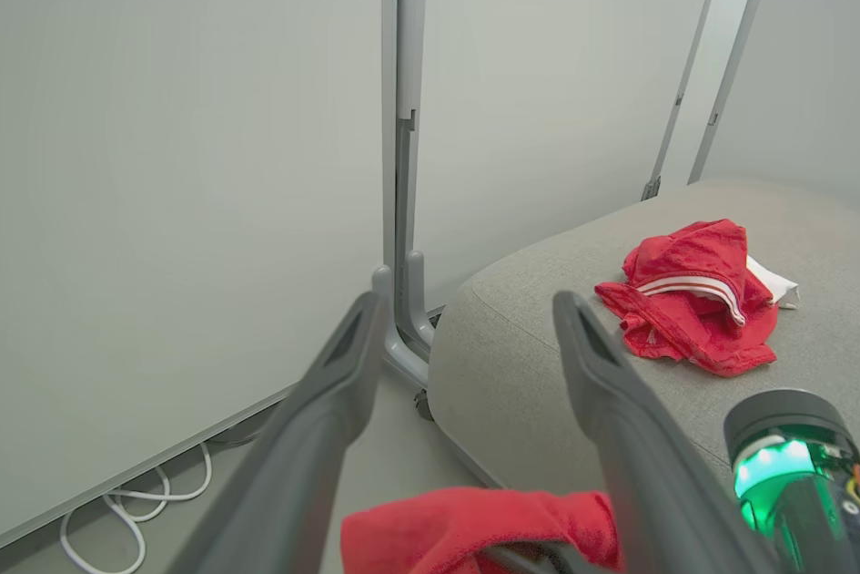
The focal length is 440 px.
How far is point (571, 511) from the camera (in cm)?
12.5
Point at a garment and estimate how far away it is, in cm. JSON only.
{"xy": [693, 305], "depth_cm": 47.7}
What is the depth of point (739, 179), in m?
1.058
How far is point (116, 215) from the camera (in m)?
0.460
